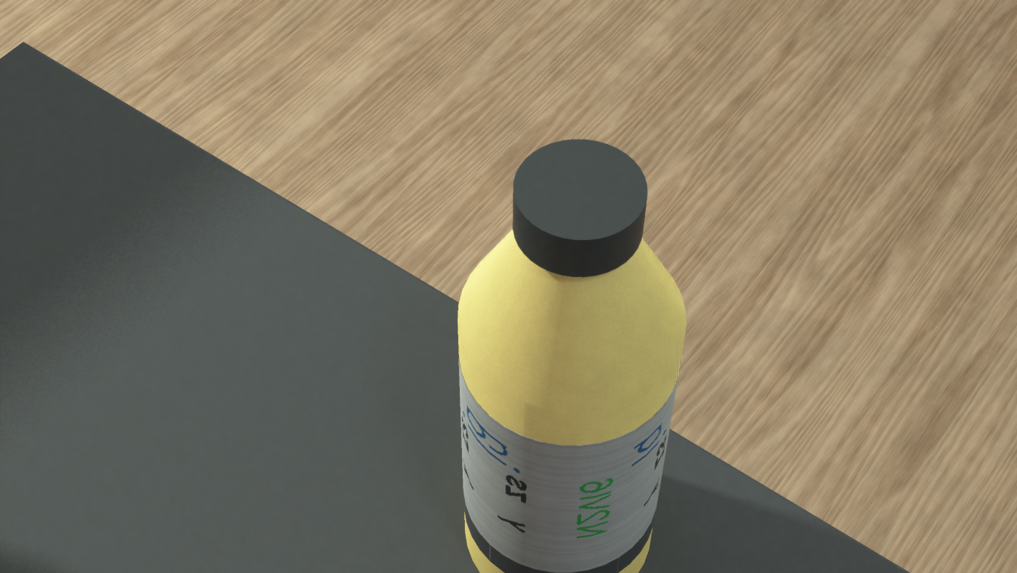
1. In this picture, how far from the camera is the bottle at (568,371)?
0.348m.
2. please estimate depth for the spot at pixel (693,431)
1.572m.
3. Camera-wise, the spot at pixel (15,295) or the spot at pixel (479,368), which is closer?
The spot at pixel (479,368).
4. i need the depth for the spot at pixel (409,467)
0.468m.
5. What's the straight distance from the spot at pixel (479,368) over to the spot at pixel (875,188)?
1.496m.
